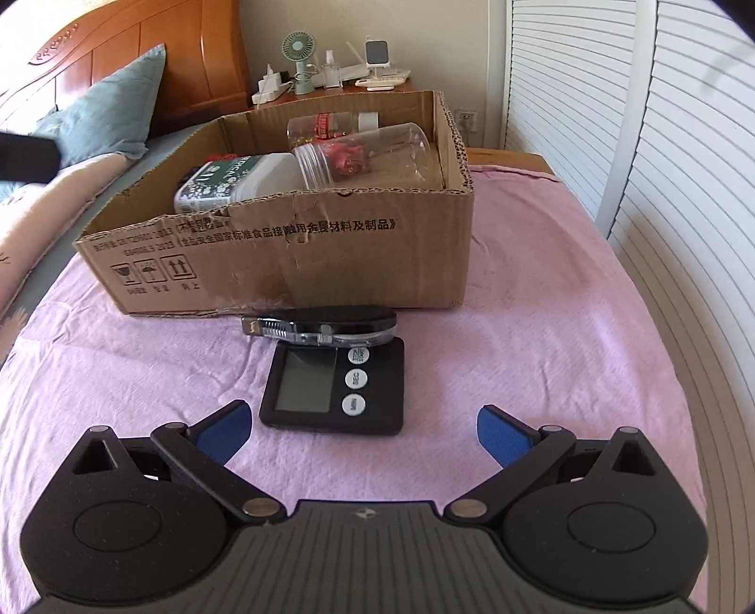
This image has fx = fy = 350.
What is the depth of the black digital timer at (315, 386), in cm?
17.9
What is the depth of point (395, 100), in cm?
31.3
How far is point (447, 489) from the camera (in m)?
0.138
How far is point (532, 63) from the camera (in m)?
0.695
